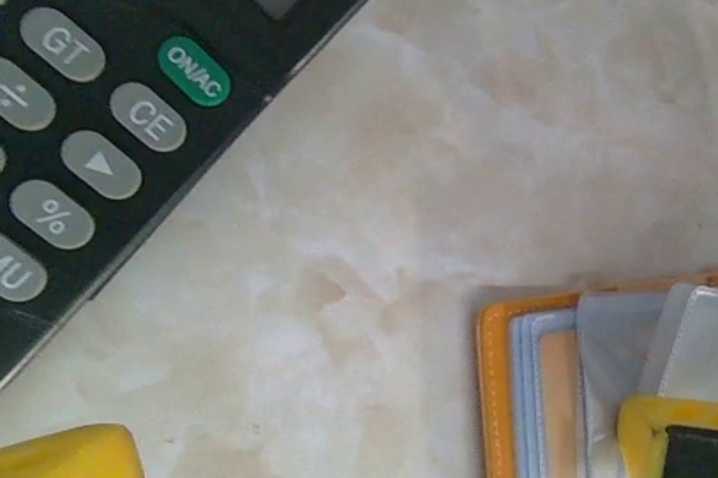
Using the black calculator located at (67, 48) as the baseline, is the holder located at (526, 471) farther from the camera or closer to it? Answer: Farther
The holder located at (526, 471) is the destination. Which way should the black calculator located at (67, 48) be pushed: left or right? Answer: Right
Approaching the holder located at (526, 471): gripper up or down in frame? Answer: Down
